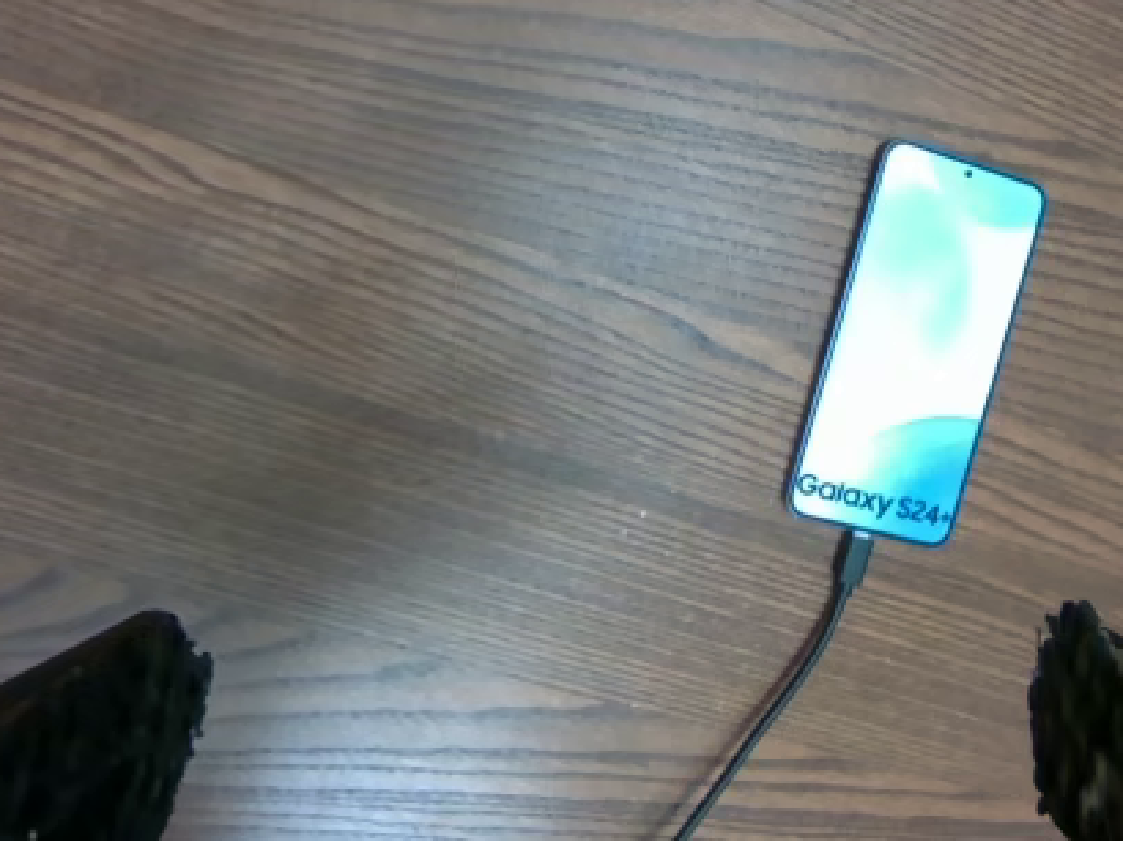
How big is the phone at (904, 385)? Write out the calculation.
Actual size ≈ 15.7 cm
Opposite edges: (863, 531), (968, 162)
Size in the image = sqrt((968 - 863)^2 + (531 - 162)^2) = 384 px
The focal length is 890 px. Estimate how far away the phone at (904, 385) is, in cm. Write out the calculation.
Depth = focal length * actual size / size in the image = 890 * 15.7 / 384 = 36.4 cm
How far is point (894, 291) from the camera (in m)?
0.360
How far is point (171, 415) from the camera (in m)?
0.321
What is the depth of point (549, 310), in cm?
34.3
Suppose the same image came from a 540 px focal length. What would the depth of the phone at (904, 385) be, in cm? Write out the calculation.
Depth = focal length * actual size / size in the image = 540 * 15.7 / 384 = 22.1 cm
